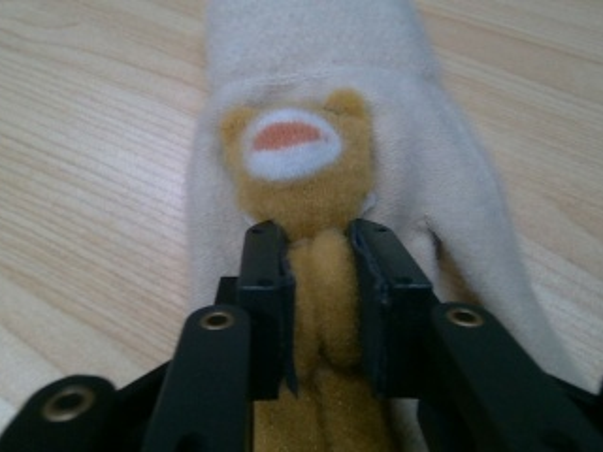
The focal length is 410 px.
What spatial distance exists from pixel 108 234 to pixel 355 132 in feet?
0.261

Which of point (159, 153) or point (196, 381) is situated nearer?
point (196, 381)

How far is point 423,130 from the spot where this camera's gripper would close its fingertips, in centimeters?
4.5

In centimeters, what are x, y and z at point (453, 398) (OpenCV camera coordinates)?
(2.1, 2.4, 5.8)

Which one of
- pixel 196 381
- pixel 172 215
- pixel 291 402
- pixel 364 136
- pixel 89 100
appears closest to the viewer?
pixel 196 381

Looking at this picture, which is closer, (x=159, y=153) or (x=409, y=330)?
(x=409, y=330)

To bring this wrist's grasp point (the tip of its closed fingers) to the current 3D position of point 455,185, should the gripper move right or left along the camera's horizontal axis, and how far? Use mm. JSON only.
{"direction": "right", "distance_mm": 35}

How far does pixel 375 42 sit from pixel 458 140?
2.08 inches

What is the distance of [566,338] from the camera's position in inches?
4.47

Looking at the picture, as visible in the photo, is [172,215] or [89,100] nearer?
[172,215]

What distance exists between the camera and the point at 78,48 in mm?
158

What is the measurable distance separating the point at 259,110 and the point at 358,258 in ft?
0.189

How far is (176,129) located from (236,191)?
0.052 metres

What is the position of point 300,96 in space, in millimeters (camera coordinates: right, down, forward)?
(0, -39, 124)

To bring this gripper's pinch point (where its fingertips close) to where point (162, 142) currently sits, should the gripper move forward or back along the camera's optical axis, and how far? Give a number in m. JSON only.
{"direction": "forward", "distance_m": 0.026}

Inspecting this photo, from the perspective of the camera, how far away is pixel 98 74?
0.500 ft

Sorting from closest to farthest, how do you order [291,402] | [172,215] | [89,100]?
[291,402] → [172,215] → [89,100]

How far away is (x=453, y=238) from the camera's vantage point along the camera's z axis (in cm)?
9.9

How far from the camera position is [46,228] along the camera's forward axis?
0.123 meters

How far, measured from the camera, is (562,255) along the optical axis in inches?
4.87

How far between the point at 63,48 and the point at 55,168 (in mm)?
59

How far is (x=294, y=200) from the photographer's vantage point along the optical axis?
0.097 metres

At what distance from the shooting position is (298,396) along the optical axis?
0.084m

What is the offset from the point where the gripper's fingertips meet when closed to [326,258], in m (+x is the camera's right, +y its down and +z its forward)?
(0.003, 0.001, -0.024)

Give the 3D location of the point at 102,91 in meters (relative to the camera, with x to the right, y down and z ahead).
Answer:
(-0.074, -0.050, 0.149)

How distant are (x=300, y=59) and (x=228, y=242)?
72 millimetres

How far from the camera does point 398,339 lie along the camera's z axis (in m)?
0.071
